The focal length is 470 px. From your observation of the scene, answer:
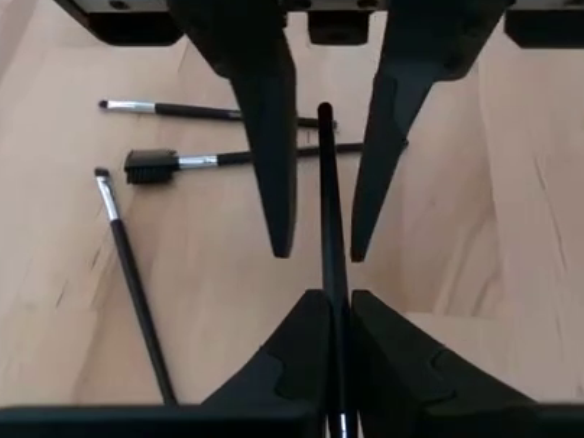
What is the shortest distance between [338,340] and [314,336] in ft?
0.056

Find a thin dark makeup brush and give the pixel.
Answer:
(324, 187)

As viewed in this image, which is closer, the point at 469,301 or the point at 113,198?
the point at 469,301

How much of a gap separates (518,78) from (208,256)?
0.685 feet

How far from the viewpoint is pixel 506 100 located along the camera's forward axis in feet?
0.886

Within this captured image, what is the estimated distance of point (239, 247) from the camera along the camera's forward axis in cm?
22.8

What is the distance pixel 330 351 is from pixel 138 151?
8.21 inches

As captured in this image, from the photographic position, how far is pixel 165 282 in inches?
8.68

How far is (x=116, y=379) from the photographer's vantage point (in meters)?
0.198

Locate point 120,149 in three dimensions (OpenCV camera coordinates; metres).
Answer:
(-0.096, -0.039, 0.264)

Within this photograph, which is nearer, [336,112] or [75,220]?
[75,220]

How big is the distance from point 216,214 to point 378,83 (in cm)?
13.2

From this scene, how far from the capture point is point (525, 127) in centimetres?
25.9

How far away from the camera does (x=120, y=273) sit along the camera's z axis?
0.224 meters

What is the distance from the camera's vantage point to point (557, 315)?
0.668ft

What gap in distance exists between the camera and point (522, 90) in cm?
27.4

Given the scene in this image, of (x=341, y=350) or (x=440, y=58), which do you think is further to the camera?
(x=440, y=58)

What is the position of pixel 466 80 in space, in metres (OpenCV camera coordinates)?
(0.104, -0.083, 0.280)
